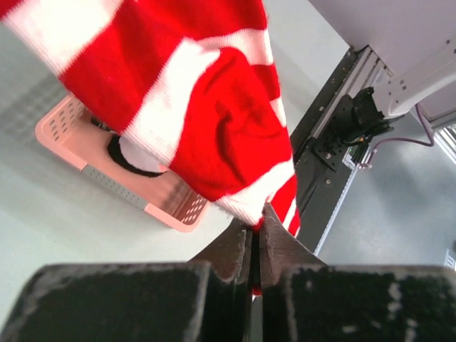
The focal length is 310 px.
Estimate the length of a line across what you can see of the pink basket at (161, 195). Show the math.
True size ≈ 20.8 cm
Edge pixels: (48, 113), (195, 225)
Size in pixels = √((195 - 48)² + (225 - 113)²) = 185 px
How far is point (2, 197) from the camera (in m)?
0.361
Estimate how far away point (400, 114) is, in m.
0.523
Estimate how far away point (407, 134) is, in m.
0.812
